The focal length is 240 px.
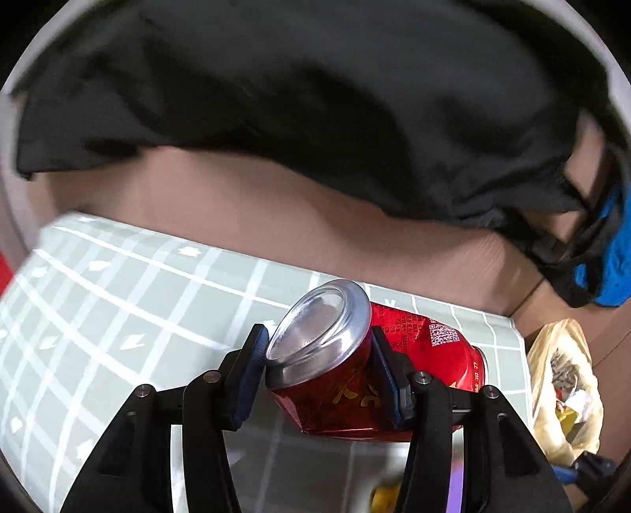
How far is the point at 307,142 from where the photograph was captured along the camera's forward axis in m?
0.134

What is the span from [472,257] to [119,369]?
299mm

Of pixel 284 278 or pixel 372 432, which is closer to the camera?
pixel 372 432

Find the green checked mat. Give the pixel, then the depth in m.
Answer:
(118, 316), 0.140 m

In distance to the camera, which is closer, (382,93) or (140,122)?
(382,93)

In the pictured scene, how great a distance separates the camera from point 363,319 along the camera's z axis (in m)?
0.090

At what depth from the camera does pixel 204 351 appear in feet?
0.472

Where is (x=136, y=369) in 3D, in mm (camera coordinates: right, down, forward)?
(-121, 69, 119)

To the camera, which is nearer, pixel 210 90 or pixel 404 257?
pixel 210 90

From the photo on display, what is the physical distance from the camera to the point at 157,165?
0.579ft

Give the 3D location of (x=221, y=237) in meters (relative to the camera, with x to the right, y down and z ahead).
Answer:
(-0.091, -0.028, 0.219)

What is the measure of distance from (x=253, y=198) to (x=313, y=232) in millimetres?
58

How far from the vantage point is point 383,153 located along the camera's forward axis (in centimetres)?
11.8

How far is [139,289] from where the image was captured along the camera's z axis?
0.530 feet

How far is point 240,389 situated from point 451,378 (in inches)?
3.45

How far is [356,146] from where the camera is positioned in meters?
0.122

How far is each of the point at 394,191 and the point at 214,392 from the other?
0.454 feet

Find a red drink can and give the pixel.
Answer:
(355, 367)

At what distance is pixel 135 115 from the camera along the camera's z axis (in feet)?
0.436
